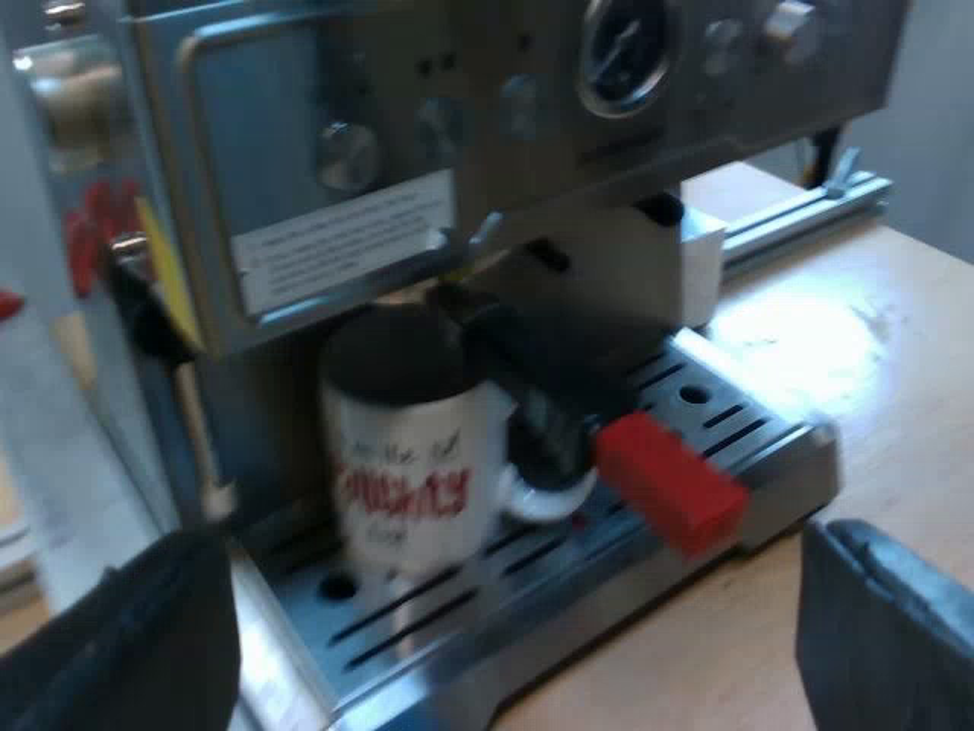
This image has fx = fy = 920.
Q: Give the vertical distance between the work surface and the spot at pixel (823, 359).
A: 0 millimeters.
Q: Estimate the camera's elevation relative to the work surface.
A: 378 millimeters.
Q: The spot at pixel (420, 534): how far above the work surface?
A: 71 millimeters.
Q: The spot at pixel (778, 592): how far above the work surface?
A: 0 millimeters.
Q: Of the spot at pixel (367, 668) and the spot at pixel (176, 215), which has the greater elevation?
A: The spot at pixel (176, 215).
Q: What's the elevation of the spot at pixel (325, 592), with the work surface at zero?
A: 42 millimeters.
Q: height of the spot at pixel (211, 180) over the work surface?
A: 270 millimeters.
